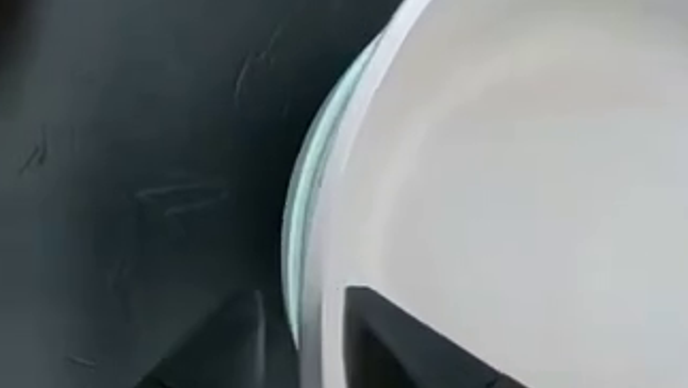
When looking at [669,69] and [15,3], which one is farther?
[15,3]

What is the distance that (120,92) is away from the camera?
219 millimetres

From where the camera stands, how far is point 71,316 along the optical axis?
0.217 m

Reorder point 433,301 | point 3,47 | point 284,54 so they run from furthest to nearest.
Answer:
point 284,54 → point 3,47 → point 433,301

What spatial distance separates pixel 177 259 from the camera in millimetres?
227

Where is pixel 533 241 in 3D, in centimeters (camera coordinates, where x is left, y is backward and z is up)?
(-4.7, -18.3, -1.2)

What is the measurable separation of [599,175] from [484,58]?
44 millimetres

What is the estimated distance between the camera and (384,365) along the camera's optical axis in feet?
0.277

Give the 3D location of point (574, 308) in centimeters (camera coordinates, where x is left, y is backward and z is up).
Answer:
(-5.8, -18.6, -2.9)

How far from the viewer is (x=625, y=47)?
17.5cm

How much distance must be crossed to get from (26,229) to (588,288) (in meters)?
0.166

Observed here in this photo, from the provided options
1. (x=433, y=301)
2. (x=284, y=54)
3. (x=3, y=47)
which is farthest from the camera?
(x=284, y=54)

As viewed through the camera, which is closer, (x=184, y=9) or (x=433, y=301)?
(x=433, y=301)

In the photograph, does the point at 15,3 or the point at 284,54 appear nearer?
the point at 15,3

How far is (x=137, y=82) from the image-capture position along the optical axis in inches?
8.68

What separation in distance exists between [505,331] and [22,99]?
16.0cm

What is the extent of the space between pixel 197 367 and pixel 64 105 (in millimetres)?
165

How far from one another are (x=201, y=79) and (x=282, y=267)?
70 mm

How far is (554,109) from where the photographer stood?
0.177m

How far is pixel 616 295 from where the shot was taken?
0.615 feet

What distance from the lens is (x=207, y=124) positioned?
0.751ft

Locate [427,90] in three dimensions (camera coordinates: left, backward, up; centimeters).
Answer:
(-1.8, -16.5, 2.4)

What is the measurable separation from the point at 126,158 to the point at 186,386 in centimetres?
16.4
